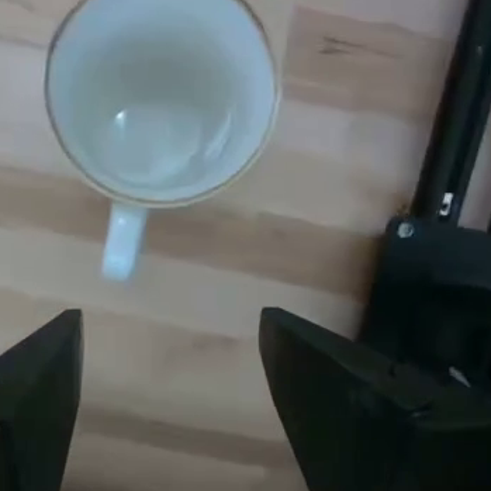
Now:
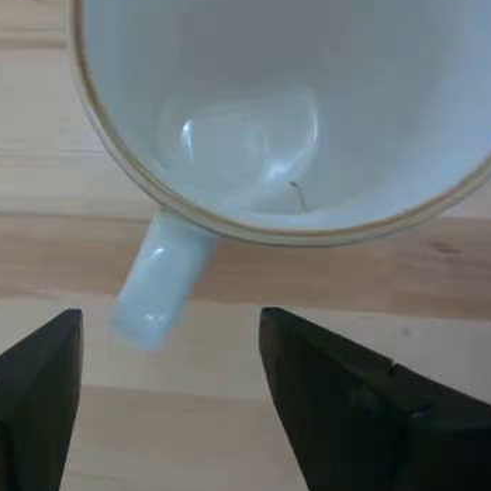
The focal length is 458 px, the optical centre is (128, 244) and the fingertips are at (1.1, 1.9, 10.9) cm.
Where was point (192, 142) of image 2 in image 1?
[123, 126]
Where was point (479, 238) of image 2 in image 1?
[302, 231]
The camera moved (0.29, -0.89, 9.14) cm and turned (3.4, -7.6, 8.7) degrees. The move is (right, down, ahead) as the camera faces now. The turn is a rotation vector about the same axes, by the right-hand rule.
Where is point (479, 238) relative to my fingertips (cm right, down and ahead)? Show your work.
Same point in image 1: (302, 231)
Lens distortion: small
With the camera's turn undone = (302, 231) rotated by (-3.4, 7.6, -8.7) degrees = (373, 226)
Shift in x = 373 - 479 = -106 px
Pixels from centre = 373 - 128 = 245 px
Depth = (focal length · move right - pixels from centre · move ahead) / shift = (458 · 0.29 - 245 · 9.14) / (-106) = (132.82 - 2239.3) / (-106) = -2106.48 / (-106) = 19.9 cm
Right of the camera ≈ 15.5 cm
Down from the camera ≈ -0.3 cm
Offset = (right, down, depth) - fingertips = (15.5, -0.3, 19.9) - (1.1, 1.9, 10.9) = (14.4, -2.2, 9.0) cm
Between the fingers? no
